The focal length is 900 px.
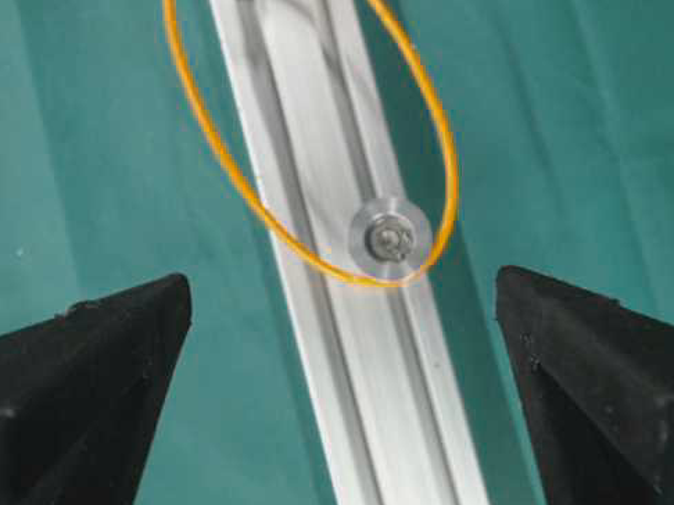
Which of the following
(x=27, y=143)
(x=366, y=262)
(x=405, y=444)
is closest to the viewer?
(x=366, y=262)

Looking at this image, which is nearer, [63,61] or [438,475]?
[438,475]

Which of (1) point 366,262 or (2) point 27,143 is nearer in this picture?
(1) point 366,262

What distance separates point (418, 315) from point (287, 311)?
0.200ft

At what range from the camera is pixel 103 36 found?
40.5 centimetres

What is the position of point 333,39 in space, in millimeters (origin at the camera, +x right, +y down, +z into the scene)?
(-1, -89, 379)

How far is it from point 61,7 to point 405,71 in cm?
15.7

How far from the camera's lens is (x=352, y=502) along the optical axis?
35.9cm

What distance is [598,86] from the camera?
39.9 centimetres

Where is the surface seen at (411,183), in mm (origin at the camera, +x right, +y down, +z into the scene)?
(32, -30, 394)

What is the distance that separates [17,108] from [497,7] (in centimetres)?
21.9

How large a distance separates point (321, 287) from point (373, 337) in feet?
0.096

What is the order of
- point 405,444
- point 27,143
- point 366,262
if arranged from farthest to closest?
point 27,143 → point 405,444 → point 366,262

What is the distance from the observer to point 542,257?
392 mm

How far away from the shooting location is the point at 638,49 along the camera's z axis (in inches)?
15.76

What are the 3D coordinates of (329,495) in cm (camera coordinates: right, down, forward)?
(-0.3, 10.4, 38.5)

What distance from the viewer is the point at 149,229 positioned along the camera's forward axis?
1.300 ft

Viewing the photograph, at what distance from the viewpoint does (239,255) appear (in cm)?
39.4

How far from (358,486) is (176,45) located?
18.6 cm

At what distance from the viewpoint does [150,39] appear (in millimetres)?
404

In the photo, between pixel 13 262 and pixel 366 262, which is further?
pixel 13 262

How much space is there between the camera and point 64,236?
39.6cm
